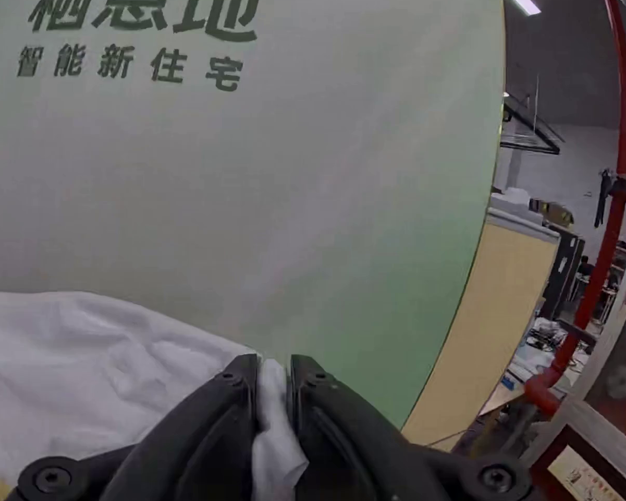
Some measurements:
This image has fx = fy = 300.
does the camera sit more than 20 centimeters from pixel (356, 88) yes
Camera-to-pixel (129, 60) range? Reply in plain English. Pixel (129, 60) sits about 23.9 centimeters away.
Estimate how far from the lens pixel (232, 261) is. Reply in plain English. Somewhere near 34.3 centimeters.
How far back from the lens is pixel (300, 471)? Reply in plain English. Pixel (300, 471) sits about 7.5 centimeters away.
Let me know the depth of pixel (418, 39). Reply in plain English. 33.5 centimeters or so.
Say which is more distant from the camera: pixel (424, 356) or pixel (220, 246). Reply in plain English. Pixel (424, 356) sits farther back.
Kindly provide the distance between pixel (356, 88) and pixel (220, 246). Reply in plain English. My estimate is 25.6 centimeters.
